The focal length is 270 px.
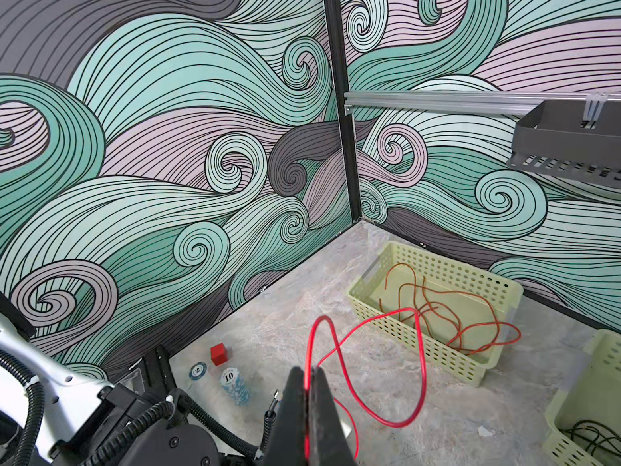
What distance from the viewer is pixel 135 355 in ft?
2.250

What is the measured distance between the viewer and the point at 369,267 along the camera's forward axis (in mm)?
667

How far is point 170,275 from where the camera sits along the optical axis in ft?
2.208

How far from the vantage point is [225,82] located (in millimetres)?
599

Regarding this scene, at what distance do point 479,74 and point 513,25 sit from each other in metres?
0.082

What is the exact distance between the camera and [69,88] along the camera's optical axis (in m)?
0.450

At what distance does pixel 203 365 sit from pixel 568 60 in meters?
0.887

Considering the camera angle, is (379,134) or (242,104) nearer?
(242,104)

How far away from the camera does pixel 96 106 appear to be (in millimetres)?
479

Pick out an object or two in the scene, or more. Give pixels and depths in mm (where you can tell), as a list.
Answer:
- red cube (219, 354): 622 mm
- cable (423, 366)

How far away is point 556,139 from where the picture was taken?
0.358 meters

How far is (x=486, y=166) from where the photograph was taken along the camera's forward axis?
605mm

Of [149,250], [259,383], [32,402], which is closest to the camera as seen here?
[32,402]

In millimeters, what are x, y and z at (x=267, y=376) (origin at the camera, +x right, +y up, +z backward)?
(-93, -293, -592)

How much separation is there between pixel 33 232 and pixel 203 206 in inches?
12.17

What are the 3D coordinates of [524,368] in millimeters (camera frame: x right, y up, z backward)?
(395, -234, -509)

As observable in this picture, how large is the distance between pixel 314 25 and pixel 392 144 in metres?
0.356

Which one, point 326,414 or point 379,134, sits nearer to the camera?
point 326,414
